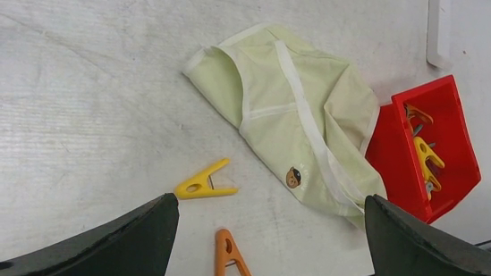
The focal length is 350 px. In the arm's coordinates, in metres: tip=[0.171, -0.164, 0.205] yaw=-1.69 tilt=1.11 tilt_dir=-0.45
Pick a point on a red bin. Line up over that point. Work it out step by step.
Red bin: at (393, 144)
Spot straight below the gripper: (162, 203)
Gap right in the picture ≈ 0.236 m
Gap up in the picture ≈ 0.068 m
Picture right, in the arm's axes = (cos(yaw), sin(yaw)) = (cos(-1.69), sin(-1.69)) = (-0.119, -0.993)
Picture up, in the arm's axes = (-sin(yaw), cos(yaw)) = (0.993, -0.119)
Move = gap right × picture right + gap up × picture up = 0.236 × (-0.119, -0.993) + 0.068 × (0.993, -0.119) = (0.039, -0.242) m
Target = tip + move = (0.171, -0.164) + (0.039, -0.242) = (0.210, -0.406) m
Distance to move = √(0.039² + (-0.242)²) = 0.245 m
Lined up before the move (within 0.02 m)? 0.245 ≥ 0.02, so no
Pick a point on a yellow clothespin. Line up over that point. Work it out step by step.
Yellow clothespin: at (206, 184)
Spot straight below the gripper: (162, 203)
Gap right in the picture ≈ 0.035 m
Gap up in the picture ≈ 0.017 m
Picture right, in the arm's axes = (cos(yaw), sin(yaw)) = (cos(-1.69), sin(-1.69)) = (-0.119, -0.993)
Picture up, in the arm's axes = (-sin(yaw), cos(yaw)) = (0.993, -0.119)
Move = gap right × picture right + gap up × picture up = 0.035 × (-0.119, -0.993) + 0.017 × (0.993, -0.119) = (0.013, -0.037) m
Target = tip + move = (0.171, -0.164) + (0.013, -0.037) = (0.184, -0.201) m
Distance to move = √(0.013² + (-0.037)²) = 0.039 m
Lined up before the move (within 0.02 m)? 0.039 ≥ 0.02, so no
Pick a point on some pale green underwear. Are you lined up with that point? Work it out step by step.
Pale green underwear: at (295, 130)
Spot straight below the gripper: (162, 203)
Gap right in the picture ≈ 0.138 m
Gap up in the picture ≈ 0.081 m
Picture right, in the arm's axes = (cos(yaw), sin(yaw)) = (cos(-1.69), sin(-1.69)) = (-0.119, -0.993)
Picture up, in the arm's axes = (-sin(yaw), cos(yaw)) = (0.993, -0.119)
Move = gap right × picture right + gap up × picture up = 0.138 × (-0.119, -0.993) + 0.081 × (0.993, -0.119) = (0.064, -0.147) m
Target = tip + move = (0.171, -0.164) + (0.064, -0.147) = (0.235, -0.311) m
Distance to move = √(0.064² + (-0.147)²) = 0.160 m
Lined up (within 0.02 m)? 0.160 ≥ 0.02, so no
